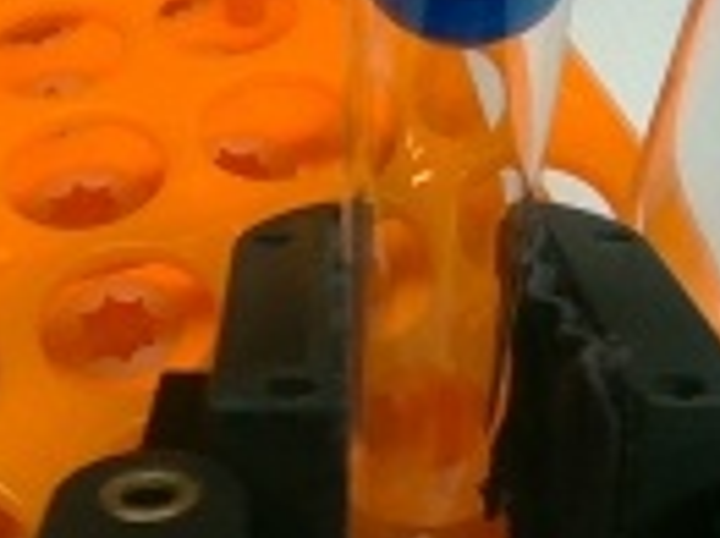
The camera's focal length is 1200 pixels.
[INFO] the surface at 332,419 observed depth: 76 mm
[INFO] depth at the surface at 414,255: 77 mm
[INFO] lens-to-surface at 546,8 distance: 64 mm
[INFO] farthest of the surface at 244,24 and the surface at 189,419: The surface at 244,24
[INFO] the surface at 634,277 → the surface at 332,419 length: 26 mm
